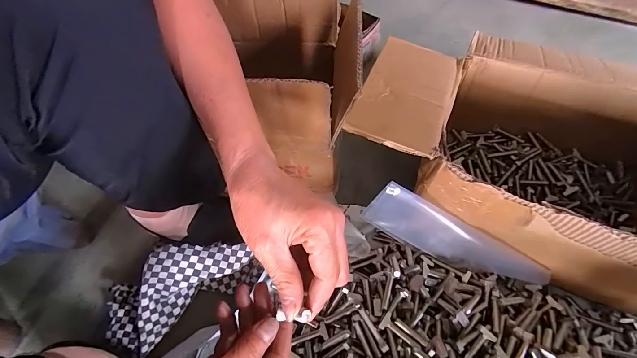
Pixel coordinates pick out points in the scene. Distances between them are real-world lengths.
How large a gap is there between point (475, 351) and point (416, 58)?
400 mm

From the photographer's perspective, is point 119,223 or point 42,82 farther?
point 119,223

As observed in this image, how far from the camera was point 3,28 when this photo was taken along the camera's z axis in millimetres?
151

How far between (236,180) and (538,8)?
38.29 inches

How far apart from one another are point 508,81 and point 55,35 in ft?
1.829

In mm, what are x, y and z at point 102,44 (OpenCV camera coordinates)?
(-122, -76, 180)

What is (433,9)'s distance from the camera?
912 mm

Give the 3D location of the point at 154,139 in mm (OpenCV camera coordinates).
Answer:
(-145, -35, 285)

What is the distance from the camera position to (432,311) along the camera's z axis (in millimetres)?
437

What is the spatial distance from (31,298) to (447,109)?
27.51 inches

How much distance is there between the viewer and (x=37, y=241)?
0.487 meters

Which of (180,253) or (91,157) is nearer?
(91,157)

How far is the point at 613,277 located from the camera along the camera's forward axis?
1.243 ft

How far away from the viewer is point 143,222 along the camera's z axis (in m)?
0.450

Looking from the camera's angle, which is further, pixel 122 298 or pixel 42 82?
pixel 122 298

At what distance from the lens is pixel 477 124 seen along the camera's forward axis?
1.881 feet

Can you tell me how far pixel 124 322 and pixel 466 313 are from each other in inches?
18.25

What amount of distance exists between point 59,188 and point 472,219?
2.290 feet

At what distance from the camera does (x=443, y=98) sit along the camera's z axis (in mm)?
442

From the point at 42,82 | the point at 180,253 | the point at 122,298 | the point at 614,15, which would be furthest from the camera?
the point at 614,15

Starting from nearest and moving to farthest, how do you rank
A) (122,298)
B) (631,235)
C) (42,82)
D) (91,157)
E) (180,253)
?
(42,82), (91,157), (631,235), (180,253), (122,298)

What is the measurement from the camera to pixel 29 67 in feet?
0.539

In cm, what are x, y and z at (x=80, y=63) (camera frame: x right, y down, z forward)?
(-13.3, -6.5, 17.9)
